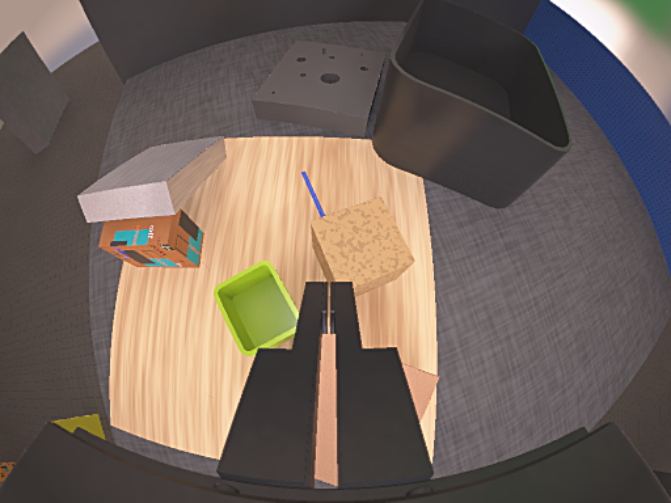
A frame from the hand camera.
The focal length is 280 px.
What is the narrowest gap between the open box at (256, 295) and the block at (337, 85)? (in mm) 210
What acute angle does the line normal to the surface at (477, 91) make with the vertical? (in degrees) 0
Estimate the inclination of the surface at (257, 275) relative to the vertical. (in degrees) 2
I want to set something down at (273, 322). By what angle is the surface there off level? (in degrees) 0
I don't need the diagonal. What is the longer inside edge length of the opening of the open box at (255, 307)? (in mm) 62
